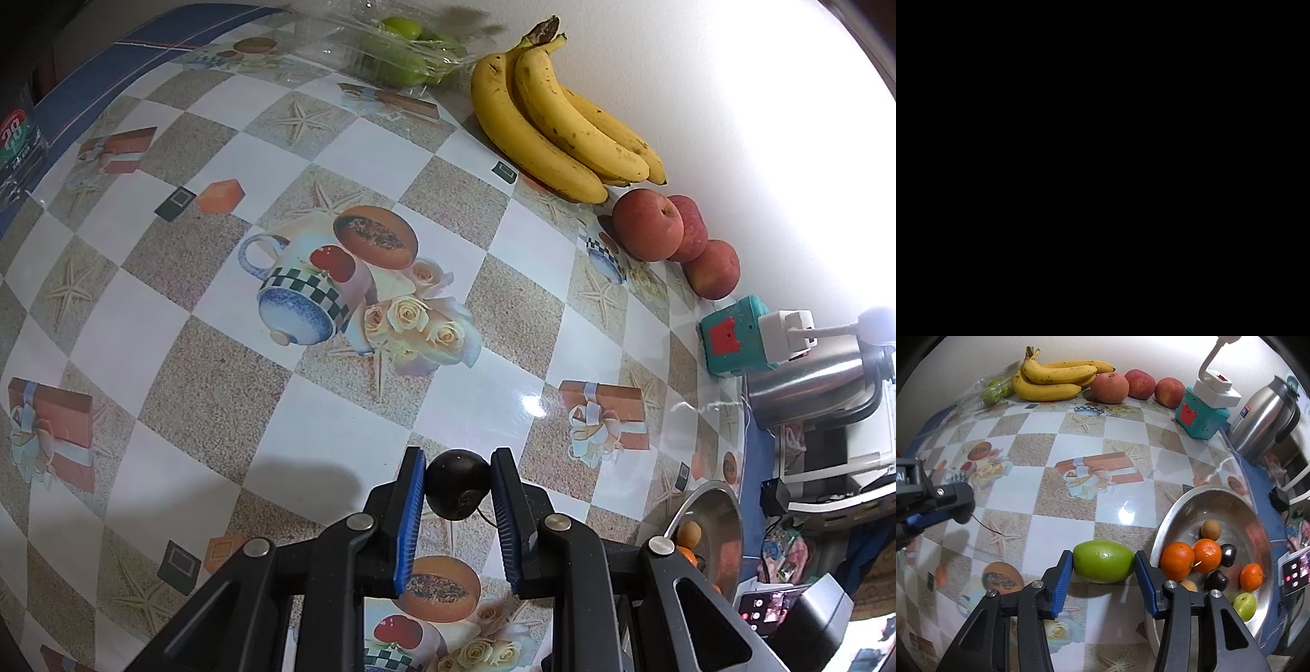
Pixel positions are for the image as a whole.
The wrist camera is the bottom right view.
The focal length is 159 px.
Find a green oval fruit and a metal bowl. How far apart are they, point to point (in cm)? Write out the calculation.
Green oval fruit: pixel (1103, 560), depth: about 10.7 cm
Metal bowl: pixel (1170, 511), depth: about 13.6 cm
Offset in the image plane: about 7.1 cm
Depth offset = 13.6 - 10.7 = 2.9 cm
Total distance = sqrt(offset in the image plane^2 + depth offset^2) = sqrt(7.1^2 + 2.9^2) = 7.7 cm
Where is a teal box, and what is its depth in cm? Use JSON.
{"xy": [1201, 416], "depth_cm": 19.5}
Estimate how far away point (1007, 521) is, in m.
0.15
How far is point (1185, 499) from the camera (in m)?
0.14
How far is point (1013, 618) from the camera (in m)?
0.11
